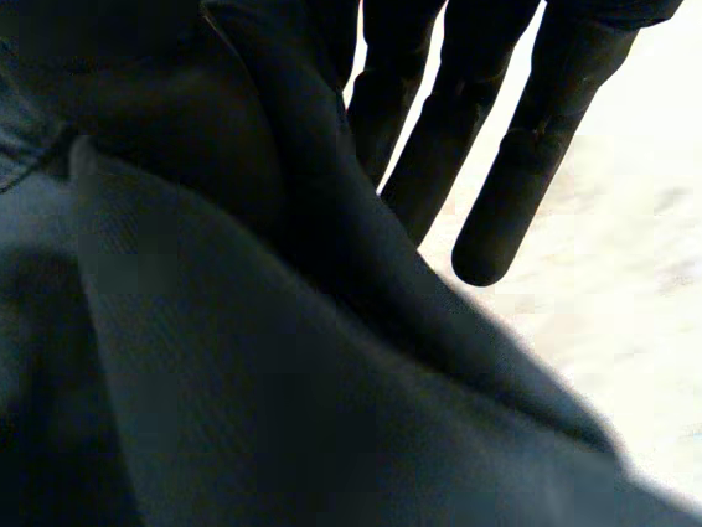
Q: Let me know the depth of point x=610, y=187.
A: The camera is 23.6 inches from point x=610, y=187.
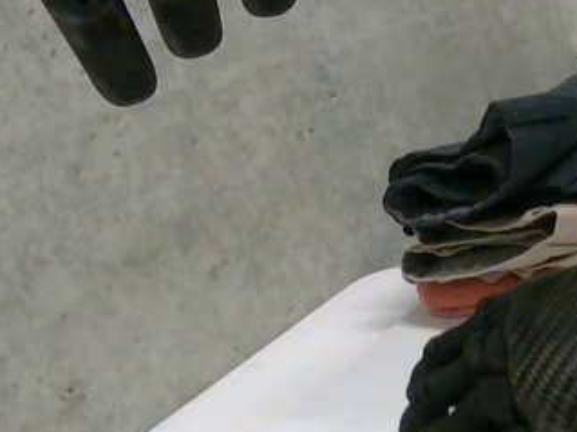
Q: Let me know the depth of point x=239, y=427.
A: The camera is 24.8 inches from point x=239, y=427.
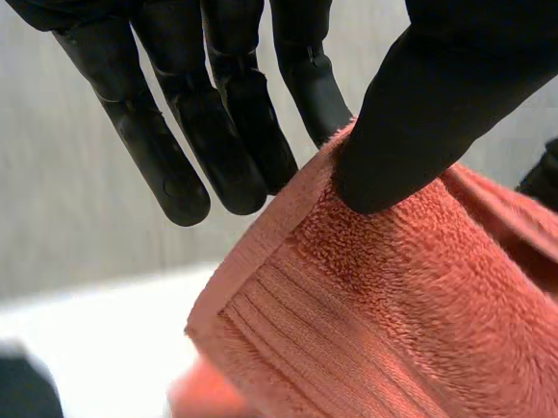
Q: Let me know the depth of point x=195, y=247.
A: The camera is 27.1 inches from point x=195, y=247.
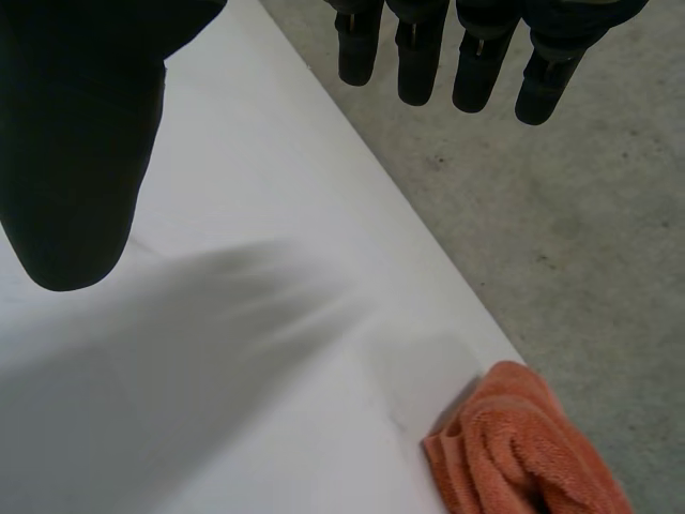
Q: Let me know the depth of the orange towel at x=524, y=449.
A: The camera is 9.6 inches from the orange towel at x=524, y=449.
